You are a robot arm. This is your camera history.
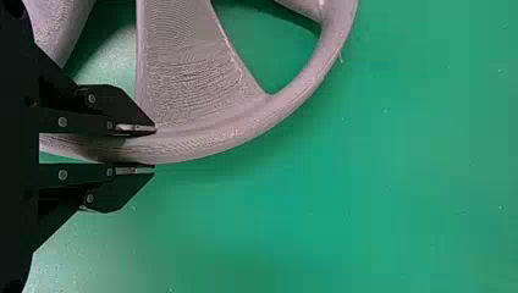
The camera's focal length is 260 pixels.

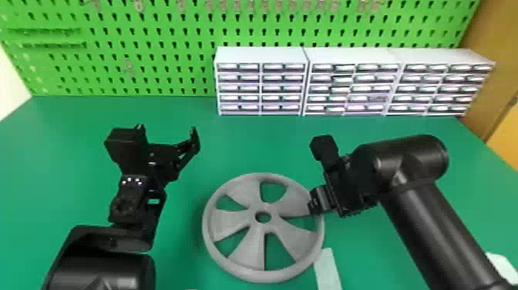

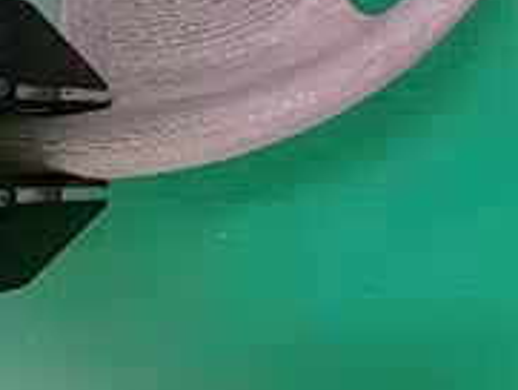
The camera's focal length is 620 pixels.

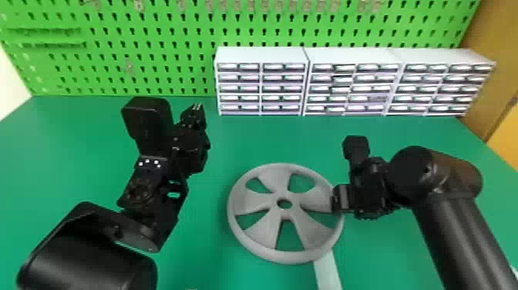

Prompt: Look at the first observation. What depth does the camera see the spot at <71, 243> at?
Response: approx. 10.0 inches

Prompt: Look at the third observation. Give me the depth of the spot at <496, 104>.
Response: approx. 11.3 inches

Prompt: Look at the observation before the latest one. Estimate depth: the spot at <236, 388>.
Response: approx. 11.8 inches

